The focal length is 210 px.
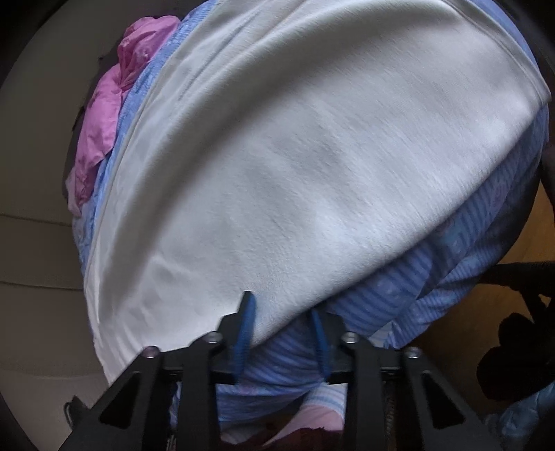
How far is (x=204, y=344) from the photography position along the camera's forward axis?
0.075 meters

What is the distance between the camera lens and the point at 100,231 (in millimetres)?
369

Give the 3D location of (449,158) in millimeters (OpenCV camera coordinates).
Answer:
(77, -37, 70)

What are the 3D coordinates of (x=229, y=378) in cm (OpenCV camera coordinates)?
(-1.9, 5.3, 6.7)

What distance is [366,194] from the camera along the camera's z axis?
3.46 inches

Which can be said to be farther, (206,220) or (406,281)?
(206,220)

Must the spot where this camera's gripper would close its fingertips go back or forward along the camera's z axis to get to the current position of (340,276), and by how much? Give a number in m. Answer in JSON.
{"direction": "back", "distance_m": 0.035}

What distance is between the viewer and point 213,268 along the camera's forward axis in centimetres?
13.2

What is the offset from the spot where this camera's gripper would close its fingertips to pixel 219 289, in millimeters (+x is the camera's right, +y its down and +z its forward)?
(-41, -4, 1)

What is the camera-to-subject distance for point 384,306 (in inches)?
4.38

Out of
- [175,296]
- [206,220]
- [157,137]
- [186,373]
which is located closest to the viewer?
[186,373]

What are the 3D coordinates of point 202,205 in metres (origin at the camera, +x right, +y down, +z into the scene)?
(-0.052, -0.022, 0.135)

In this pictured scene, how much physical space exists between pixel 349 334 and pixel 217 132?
0.136 metres

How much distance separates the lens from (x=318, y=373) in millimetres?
144

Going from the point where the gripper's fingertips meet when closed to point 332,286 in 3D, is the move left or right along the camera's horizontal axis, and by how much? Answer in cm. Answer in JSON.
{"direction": "right", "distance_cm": 2.3}

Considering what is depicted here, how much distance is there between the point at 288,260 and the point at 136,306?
0.221 m

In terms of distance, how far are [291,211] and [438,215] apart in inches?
2.82

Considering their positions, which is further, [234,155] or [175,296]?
[175,296]

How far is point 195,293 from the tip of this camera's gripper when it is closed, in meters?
0.064

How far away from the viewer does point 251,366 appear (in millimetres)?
140

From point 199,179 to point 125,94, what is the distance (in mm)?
771

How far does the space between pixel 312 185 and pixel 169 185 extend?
4.50 inches

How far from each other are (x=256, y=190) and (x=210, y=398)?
99 mm

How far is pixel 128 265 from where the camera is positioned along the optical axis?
0.655 feet

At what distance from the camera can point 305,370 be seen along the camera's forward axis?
13.8 cm

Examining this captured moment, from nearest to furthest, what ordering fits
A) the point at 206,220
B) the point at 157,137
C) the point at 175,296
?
the point at 206,220 < the point at 175,296 < the point at 157,137

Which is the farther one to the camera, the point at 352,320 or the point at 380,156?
the point at 352,320
